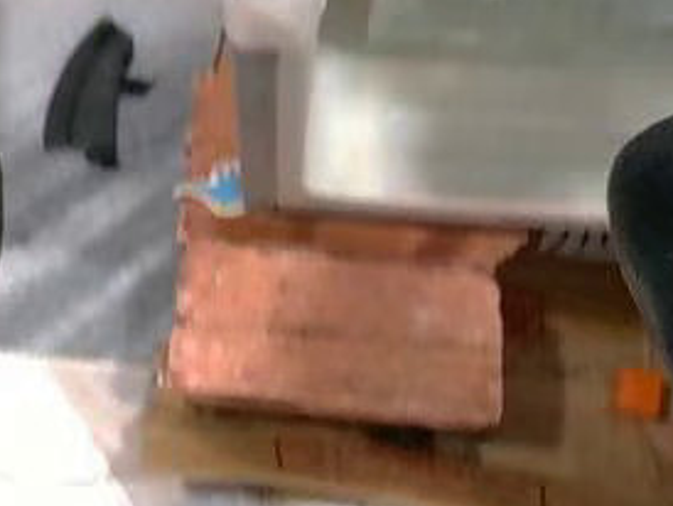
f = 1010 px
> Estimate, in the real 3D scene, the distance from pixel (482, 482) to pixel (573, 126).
roughly 10.4 inches
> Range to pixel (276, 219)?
roughly 22.2 inches
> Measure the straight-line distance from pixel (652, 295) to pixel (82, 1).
roughly 30.0 inches
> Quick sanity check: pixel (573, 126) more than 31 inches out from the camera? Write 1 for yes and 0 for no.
0
